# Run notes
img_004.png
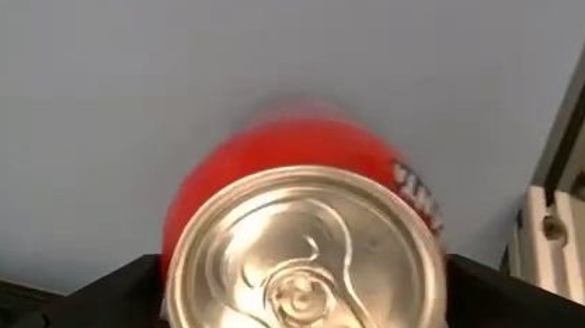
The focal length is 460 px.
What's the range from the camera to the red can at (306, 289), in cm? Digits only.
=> 8
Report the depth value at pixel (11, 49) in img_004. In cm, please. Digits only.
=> 21
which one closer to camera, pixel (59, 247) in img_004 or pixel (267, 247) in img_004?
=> pixel (267, 247) in img_004
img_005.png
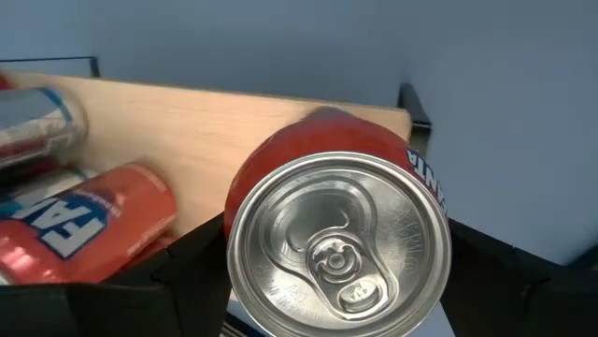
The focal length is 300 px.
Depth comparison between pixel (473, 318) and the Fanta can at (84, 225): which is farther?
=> Fanta can at (84, 225)
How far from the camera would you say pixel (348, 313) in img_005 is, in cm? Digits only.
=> 8
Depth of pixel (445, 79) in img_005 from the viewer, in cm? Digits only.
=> 33
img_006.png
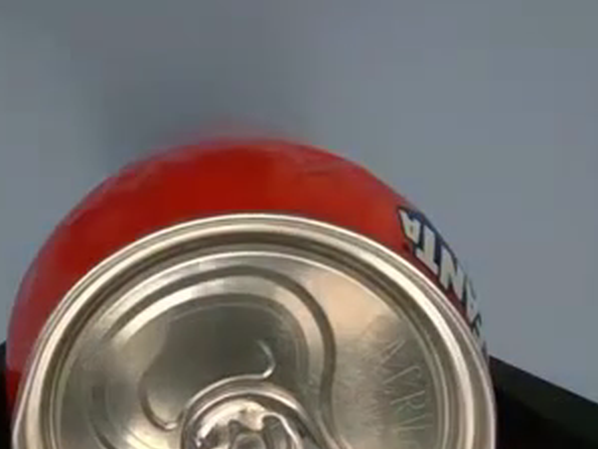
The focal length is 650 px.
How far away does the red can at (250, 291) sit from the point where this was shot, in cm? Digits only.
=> 8
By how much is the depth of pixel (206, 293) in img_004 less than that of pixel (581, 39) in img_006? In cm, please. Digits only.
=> 17
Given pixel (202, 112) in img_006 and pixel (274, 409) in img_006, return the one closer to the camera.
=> pixel (274, 409) in img_006
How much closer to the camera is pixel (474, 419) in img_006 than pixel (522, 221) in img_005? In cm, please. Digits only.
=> 27
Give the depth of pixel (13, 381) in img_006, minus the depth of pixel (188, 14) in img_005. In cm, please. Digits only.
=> -32
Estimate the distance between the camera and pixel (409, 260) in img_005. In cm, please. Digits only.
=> 8
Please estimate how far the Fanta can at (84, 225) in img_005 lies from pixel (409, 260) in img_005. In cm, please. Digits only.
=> 20
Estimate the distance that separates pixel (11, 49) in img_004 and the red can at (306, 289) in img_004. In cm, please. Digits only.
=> 21
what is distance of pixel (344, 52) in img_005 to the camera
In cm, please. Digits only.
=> 35
